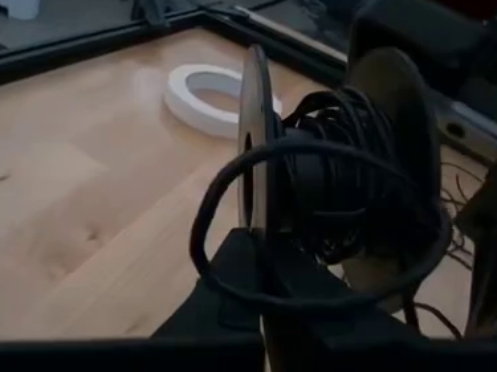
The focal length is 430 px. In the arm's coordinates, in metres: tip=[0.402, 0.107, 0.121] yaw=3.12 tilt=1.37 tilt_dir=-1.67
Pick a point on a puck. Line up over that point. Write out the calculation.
Puck: at (182, 99)
Going straight down, the gripper lands at: (260, 249)
Offset right in the image ~ -0.018 m
Offset up in the image ~ 0.274 m
Image right, in the arm's axes = (cos(yaw), sin(yaw)) = (cos(3.12), sin(3.12)) = (-1.000, 0.022)
Image up, in the arm's axes = (-sin(yaw), cos(yaw)) = (-0.022, -1.000)
Move = offset right * image right + offset up * image up = -0.018 * (-1.000, 0.022) + 0.274 * (-0.022, -1.000) = (0.012, -0.274) m
Target = tip + move = (0.402, 0.107) + (0.012, -0.274) = (0.414, -0.167) m
Distance to move = sqrt(0.012**2 + (-0.274)**2) = 0.274 m
Lined up to begin with (within 0.02 m)? 0.274 >= 0.02, so no
